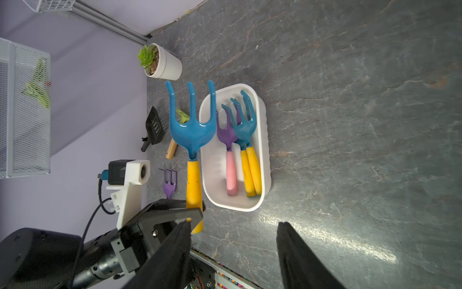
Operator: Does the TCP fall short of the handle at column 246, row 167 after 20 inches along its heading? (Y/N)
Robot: N
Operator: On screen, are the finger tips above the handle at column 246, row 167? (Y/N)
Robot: N
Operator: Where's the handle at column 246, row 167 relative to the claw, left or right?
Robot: Right
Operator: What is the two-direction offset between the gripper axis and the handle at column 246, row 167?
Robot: 1.2 inches to the right, then 5.1 inches down
